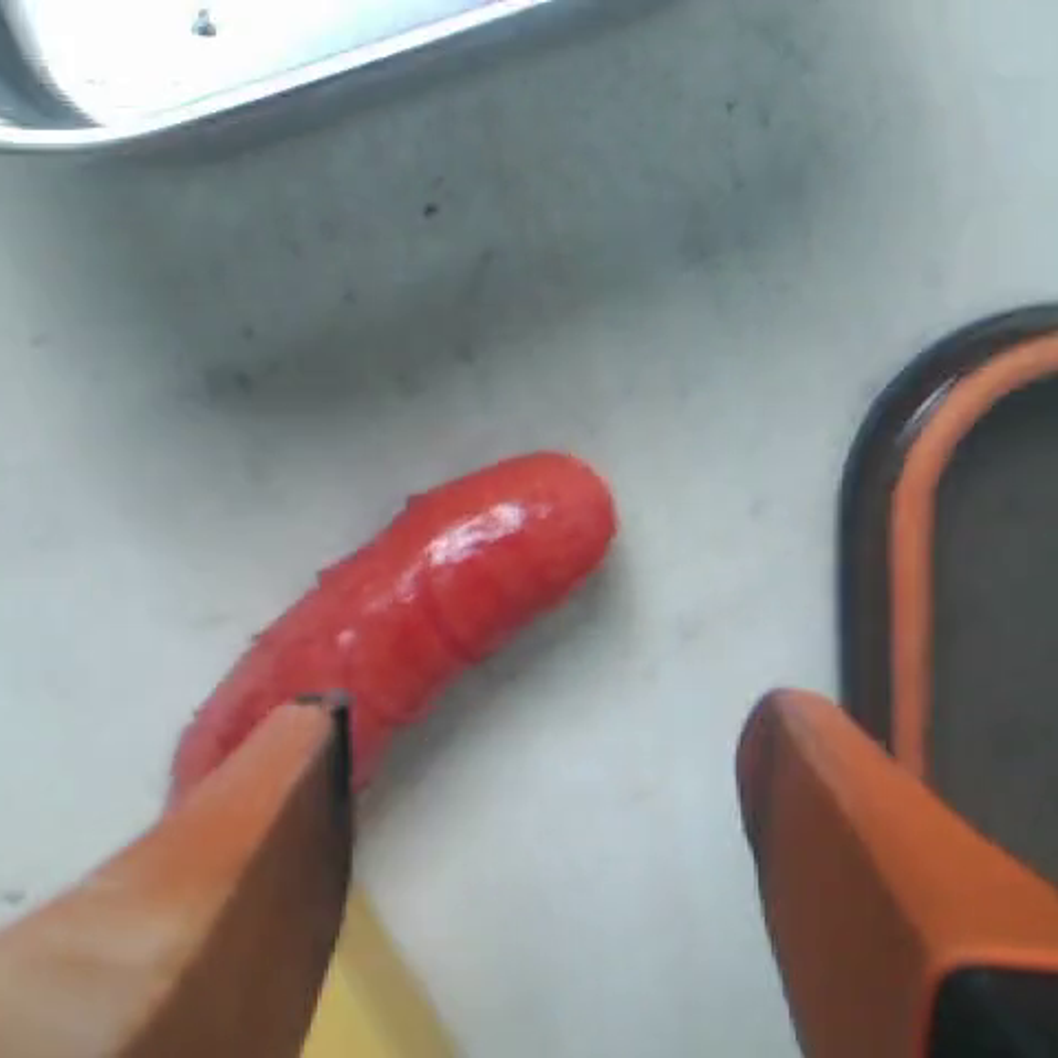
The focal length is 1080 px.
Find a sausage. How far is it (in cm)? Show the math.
Pixel: (419, 602)
Endpoints: (325, 569), (438, 693)
Size in pixels = sqrt((438 - 325)^2 + (693 - 569)^2) = 168 px
Actual size ≈ 2.6 cm
Distance = focal length * actual size / size in pixels = 1080 * 2.6 / 168 = 16.7 cm
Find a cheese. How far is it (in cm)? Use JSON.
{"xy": [382, 999], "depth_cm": 17.4}
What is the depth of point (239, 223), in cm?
18.0
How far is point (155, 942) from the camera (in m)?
0.071
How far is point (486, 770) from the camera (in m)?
0.191
